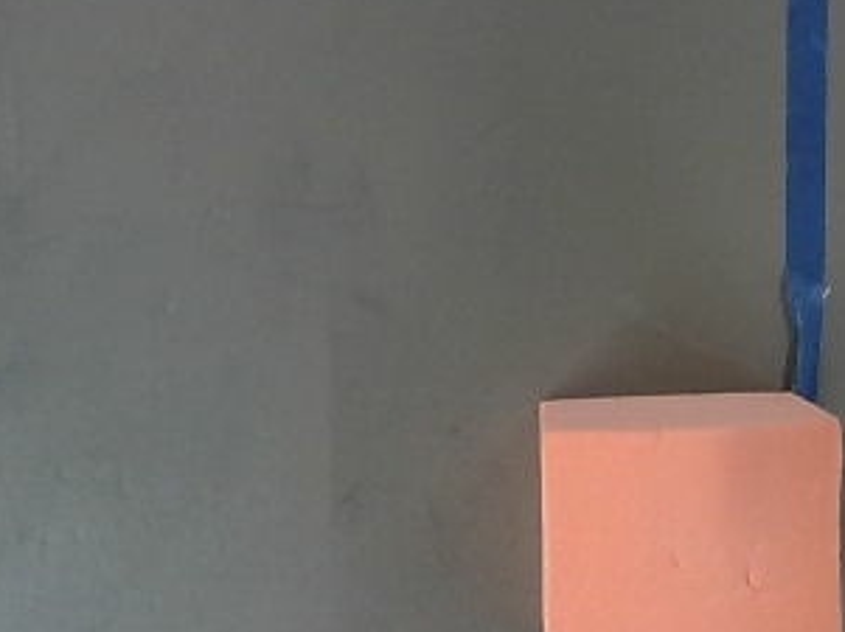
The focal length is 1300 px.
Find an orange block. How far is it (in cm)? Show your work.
Pixel: (686, 507)
Opposite edges: (542, 553), (837, 549)
Size in the image = sqrt((837 - 542)^2 + (553 - 549)^2) = 295 px
Actual size: about 6.0 cm
Depth = focal length * actual size / size in the image = 1300 * 6.0 / 295 = 26.4 cm
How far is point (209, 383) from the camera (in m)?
0.317
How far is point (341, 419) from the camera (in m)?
0.319
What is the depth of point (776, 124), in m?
0.317
